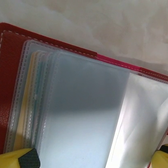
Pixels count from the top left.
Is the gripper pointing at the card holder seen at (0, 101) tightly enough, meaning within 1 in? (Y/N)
N
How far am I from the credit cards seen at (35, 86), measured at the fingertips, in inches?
Something like 2.2 in.
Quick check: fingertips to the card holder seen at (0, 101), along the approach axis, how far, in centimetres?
Looks like 0.5 cm.
